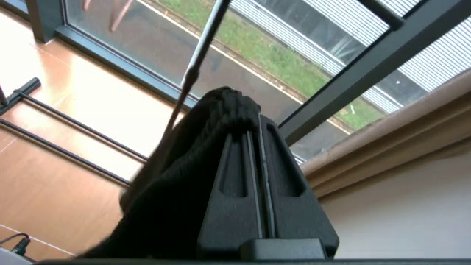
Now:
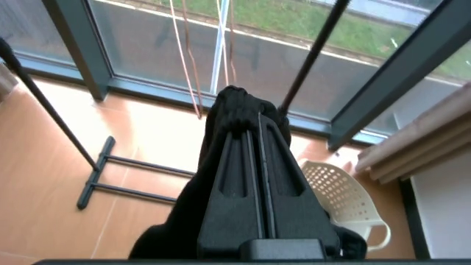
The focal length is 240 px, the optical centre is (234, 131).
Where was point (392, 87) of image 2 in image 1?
[317, 113]
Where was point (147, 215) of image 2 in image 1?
[45, 167]
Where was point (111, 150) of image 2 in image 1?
[31, 91]
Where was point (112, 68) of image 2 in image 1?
[67, 16]
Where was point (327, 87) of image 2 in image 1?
[267, 102]
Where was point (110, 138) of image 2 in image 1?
[35, 79]
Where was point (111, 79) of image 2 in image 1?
[62, 27]
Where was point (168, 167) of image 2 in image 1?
[89, 128]
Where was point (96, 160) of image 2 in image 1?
[7, 94]
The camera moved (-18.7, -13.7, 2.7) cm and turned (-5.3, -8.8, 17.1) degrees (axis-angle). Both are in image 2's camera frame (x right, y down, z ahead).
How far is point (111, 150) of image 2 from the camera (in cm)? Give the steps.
Same point in image 1: (31, 91)
Lens distortion: small
With the camera's turn undone = (31, 91) rotated by (5.3, 8.8, -17.1) degrees = (80, 124)
Shift in x = 80 - 111 = -31 px
Pixels from centre = 80 - 234 = -154 px
Depth = (focal length * move right - pixels from centre * move ahead) / shift = (240 * (-18.7) - (-154) * 2.7) / (-31) = (-4488 - (-415.8)) / (-31) = -4072.2 / (-31) = 131.4 cm
